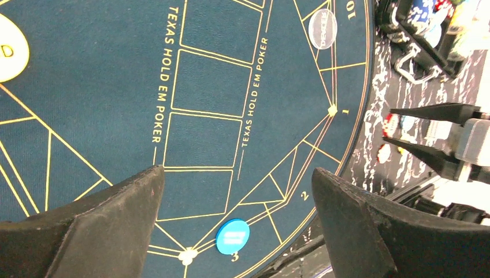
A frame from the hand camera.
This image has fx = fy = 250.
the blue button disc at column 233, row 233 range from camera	13.1in.
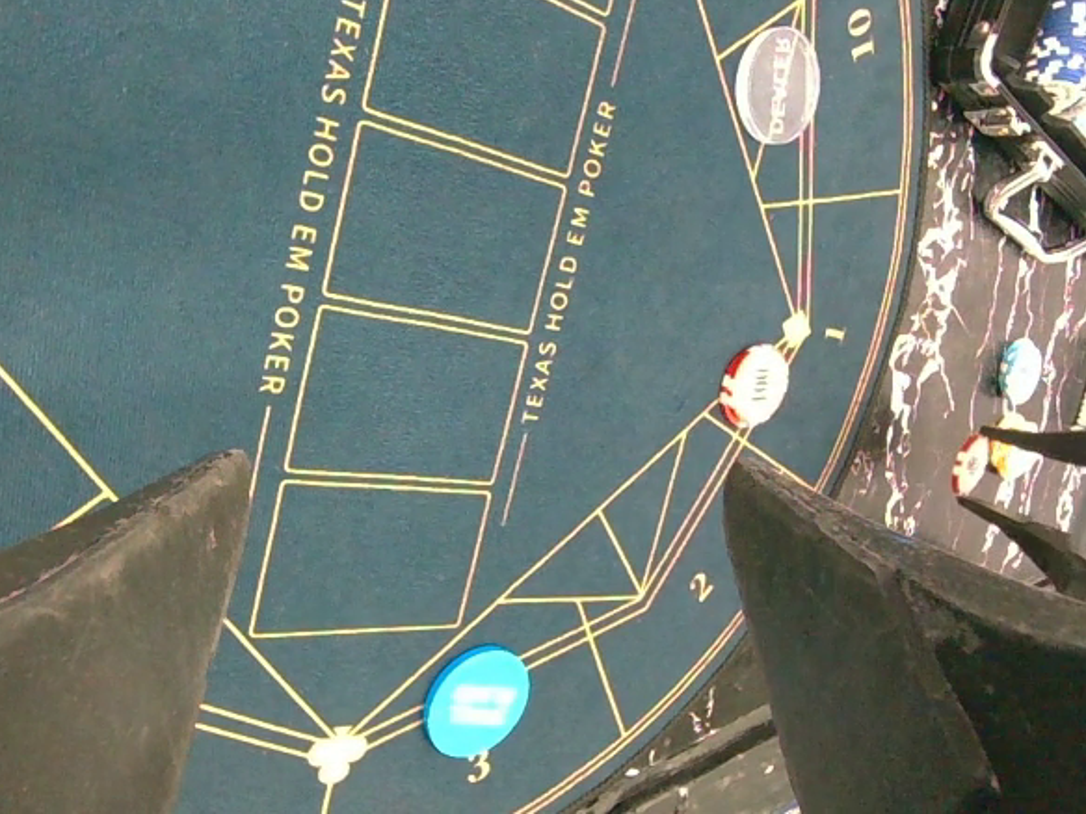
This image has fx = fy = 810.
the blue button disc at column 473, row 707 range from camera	13.5in.
